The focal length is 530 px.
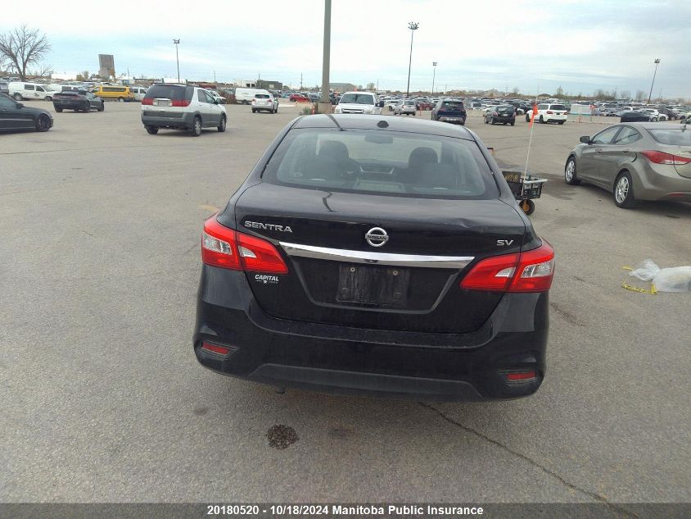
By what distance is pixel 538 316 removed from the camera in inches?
106

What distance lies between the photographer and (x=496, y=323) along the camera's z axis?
2605mm

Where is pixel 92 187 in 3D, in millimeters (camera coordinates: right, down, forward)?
(-4582, -1307, 9598)

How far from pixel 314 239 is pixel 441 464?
1376mm

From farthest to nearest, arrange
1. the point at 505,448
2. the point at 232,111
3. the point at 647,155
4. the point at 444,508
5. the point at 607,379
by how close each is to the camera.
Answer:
the point at 232,111
the point at 647,155
the point at 607,379
the point at 505,448
the point at 444,508

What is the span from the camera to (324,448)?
2.89 meters

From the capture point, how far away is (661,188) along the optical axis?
9.21 meters

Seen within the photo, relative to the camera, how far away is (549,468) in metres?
2.80

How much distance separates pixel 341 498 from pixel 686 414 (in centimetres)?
235

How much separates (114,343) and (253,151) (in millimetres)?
13194

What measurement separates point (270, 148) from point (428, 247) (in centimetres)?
155

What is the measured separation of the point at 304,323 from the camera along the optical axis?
8.66ft

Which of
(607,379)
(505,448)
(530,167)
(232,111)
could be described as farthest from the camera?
(232,111)

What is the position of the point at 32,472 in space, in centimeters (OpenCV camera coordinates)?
(-154, 105, 260)

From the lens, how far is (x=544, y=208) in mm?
9856

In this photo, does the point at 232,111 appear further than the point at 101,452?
Yes

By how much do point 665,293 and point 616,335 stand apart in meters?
1.59

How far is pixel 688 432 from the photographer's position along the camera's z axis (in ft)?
10.4

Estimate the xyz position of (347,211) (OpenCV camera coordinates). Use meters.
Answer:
(0.01, -0.24, 2.60)

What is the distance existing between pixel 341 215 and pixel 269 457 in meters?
1.33

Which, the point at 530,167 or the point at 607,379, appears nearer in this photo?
the point at 607,379

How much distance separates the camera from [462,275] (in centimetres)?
254

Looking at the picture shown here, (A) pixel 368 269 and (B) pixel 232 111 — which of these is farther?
(B) pixel 232 111
